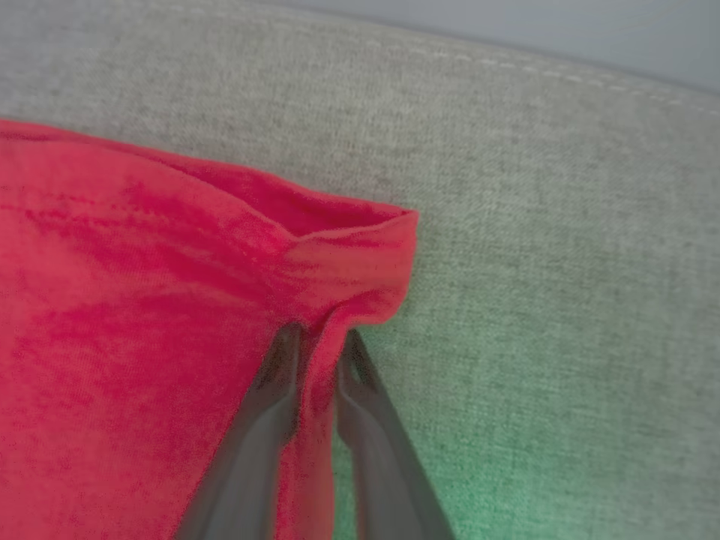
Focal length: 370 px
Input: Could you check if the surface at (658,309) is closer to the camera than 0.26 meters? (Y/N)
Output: Y
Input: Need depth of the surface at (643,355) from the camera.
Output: ~0.122 meters
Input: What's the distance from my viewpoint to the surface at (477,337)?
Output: ~0.117 meters
